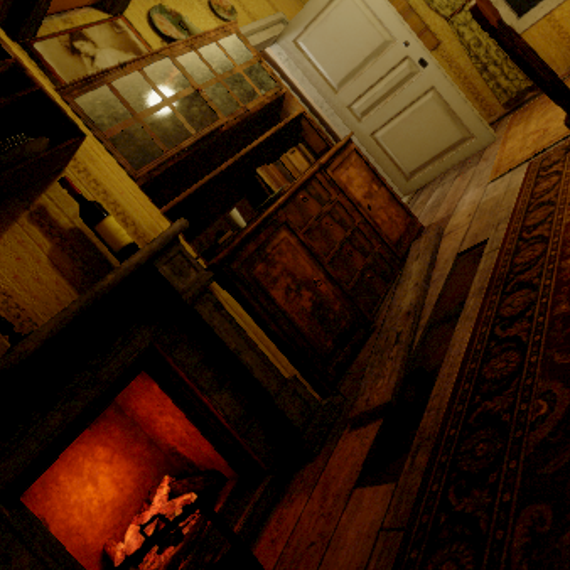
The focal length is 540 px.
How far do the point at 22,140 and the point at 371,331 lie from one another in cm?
215

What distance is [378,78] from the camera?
487 centimetres

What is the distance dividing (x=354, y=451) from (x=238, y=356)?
66 cm

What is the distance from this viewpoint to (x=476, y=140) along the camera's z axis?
15.7 feet

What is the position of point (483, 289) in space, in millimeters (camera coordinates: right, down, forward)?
(982, 5, 2694)

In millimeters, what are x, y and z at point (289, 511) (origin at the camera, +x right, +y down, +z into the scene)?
(20, 912, 2398)

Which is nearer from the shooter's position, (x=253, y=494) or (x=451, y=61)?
(x=253, y=494)

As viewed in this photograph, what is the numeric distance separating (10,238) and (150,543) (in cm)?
132

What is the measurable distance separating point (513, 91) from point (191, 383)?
4371mm

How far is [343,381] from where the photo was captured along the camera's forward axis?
120 inches

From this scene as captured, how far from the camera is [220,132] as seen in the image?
135 inches

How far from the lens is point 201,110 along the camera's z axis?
3.32 m

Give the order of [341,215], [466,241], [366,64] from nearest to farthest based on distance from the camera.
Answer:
[466,241]
[341,215]
[366,64]

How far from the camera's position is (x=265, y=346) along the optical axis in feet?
9.52

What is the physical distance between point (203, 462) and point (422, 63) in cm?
374

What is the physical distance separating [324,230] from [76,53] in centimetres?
208

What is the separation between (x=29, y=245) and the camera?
2.32m

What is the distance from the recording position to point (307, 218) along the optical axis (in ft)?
11.3

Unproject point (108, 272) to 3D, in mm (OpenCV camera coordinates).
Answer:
(-806, -72, 2497)

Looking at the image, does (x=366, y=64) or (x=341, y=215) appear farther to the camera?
(x=366, y=64)

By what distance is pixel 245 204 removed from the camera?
3.83 meters

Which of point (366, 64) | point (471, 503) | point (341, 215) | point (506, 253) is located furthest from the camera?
point (366, 64)

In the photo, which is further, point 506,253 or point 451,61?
point 451,61
